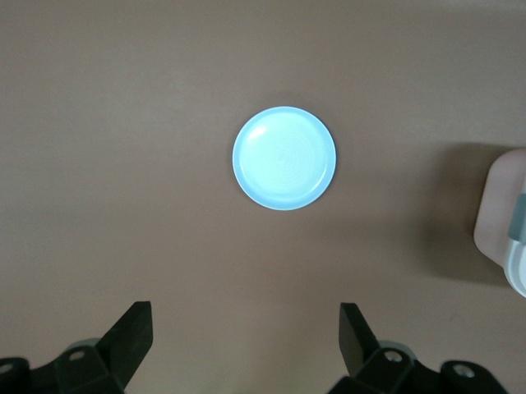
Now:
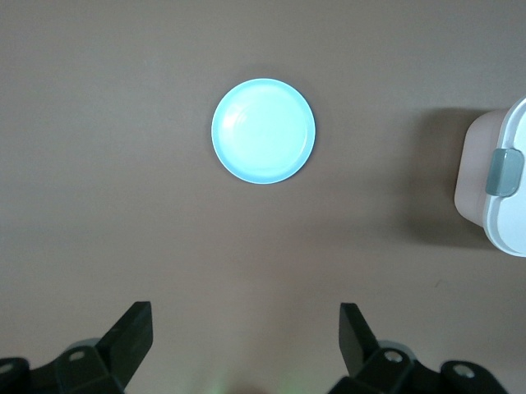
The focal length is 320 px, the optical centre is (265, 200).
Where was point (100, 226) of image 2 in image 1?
[119, 241]
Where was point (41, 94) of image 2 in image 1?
[70, 112]
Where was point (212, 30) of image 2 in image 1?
[238, 57]
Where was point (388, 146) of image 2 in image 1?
[408, 178]
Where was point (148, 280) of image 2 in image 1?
[163, 296]
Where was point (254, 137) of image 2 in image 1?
[274, 163]
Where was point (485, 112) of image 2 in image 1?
[511, 149]
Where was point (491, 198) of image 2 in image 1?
[514, 242]
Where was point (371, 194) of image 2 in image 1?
[389, 225]
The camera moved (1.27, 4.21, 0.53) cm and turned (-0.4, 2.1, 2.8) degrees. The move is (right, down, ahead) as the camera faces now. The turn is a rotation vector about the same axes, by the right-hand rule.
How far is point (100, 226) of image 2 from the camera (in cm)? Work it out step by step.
In image 1: (119, 241)
Lens distortion: small
Corrected for the turn = (119, 241) rotated by (0.4, -2.1, -2.8) degrees = (107, 247)
Parallax in y = 247 - 226 = 21 px
Pixels from centre = 247 - 200 = 47 px
Depth = (focal length · move down - pixels from centre · move ahead) / parallax = (320 · 4.21 - 47 · 0.53) / 21 = (1347.2 - 24.91) / 21 = 1322.29 / 21 = 63.0 cm
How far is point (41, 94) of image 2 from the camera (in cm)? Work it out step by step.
In image 1: (70, 112)
Lens distortion: small
Corrected for the turn = (70, 112) rotated by (0.4, -2.1, -2.8) degrees = (49, 118)
Parallax in y = 118 - 94 = 24 px
Pixels from centre = 118 - 200 = -82 px
Depth = (focal length · move down - pixels from centre · move ahead) / parallax = (320 · 4.21 - (-82) · 0.53) / 24 = (1347.2 - (-43.46)) / 24 = 1390.66 / 24 = 57.9 cm
